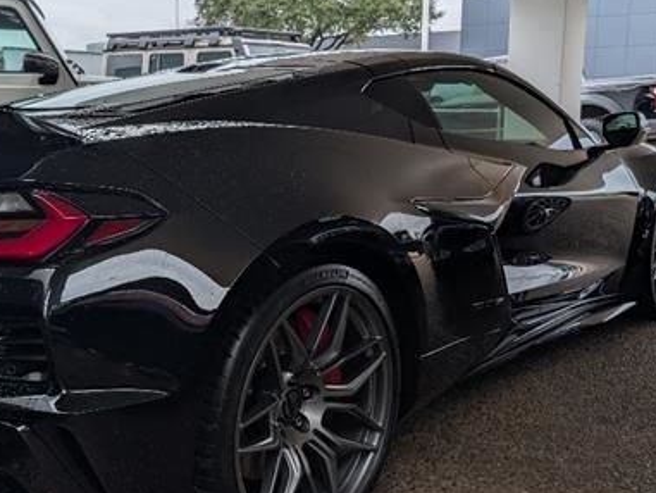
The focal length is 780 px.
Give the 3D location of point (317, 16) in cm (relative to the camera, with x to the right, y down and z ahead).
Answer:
(-39, -827, 2800)

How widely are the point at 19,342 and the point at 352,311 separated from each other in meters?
0.94

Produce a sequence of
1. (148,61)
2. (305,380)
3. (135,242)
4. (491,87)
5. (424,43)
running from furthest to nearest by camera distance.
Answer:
(424,43)
(148,61)
(491,87)
(305,380)
(135,242)

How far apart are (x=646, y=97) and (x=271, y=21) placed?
1771 cm

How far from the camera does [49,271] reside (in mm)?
1490

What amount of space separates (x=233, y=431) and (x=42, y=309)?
1.75 feet

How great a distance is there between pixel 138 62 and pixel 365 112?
902cm

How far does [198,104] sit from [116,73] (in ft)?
30.9

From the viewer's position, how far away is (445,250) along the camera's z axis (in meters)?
2.40

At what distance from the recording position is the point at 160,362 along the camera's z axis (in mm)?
1614

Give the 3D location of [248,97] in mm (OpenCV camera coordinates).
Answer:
(-227, -426, 2210)

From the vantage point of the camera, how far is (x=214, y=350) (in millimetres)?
1725

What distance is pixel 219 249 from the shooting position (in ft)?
5.62

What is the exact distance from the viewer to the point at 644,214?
3793 millimetres

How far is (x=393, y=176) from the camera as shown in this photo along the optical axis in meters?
2.30

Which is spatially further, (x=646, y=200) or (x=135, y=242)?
(x=646, y=200)

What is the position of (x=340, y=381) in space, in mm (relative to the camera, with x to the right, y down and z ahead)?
(31, 375, 2179)

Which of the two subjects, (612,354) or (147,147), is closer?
(147,147)

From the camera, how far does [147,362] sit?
62.8 inches

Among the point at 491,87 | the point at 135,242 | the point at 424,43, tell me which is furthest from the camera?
the point at 424,43

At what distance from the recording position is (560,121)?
3.60 m

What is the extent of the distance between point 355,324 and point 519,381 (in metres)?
1.35

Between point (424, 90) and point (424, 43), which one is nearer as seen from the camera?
point (424, 90)
